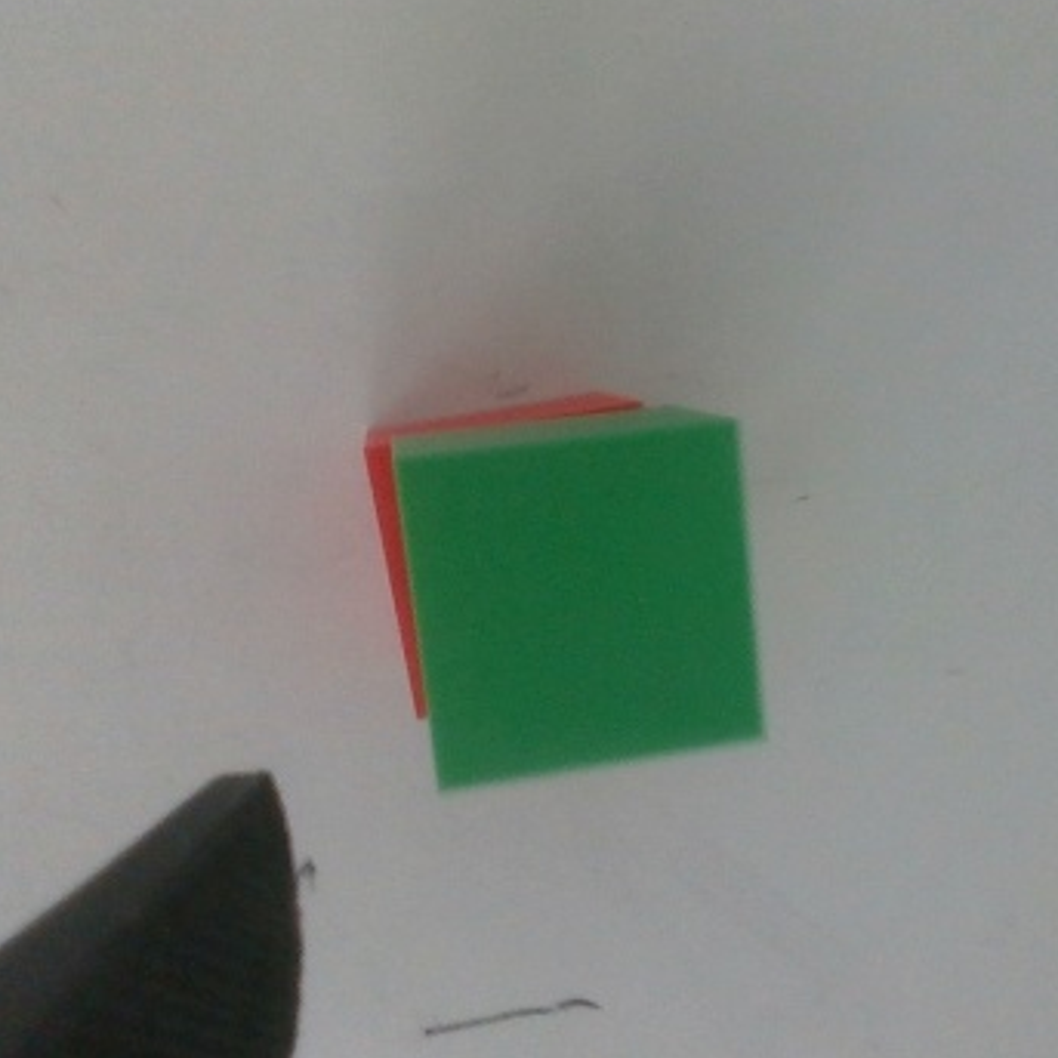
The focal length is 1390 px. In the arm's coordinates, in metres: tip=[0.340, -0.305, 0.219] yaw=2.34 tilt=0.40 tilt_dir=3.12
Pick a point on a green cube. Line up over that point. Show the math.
Green cube: at (584, 593)
Where the gripper would land: (577, 705)
Error right in the image ≈ 0.002 m
Error up in the image ≈ 0.015 m
Image right, in the arm's axes = (cos(yaw), sin(yaw)) = (cos(2.34), sin(2.34)) = (-0.696, 0.718)
Image up, in the arm's axes = (-sin(yaw), cos(yaw)) = (-0.718, -0.696)
Move = error right × image right + error up × image up = 0.002 × (-0.696, 0.718) + 0.015 × (-0.718, -0.696) = (-0.012, -0.009) m
Target = tip + move = (0.340, -0.305) + (-0.012, -0.009) = (0.328, -0.314) m
Length of the move = √((-0.012)² + (-0.009)²) = 0.015 m
Already lined up (within 0.02 m)? 0.015 < 0.02, so yes
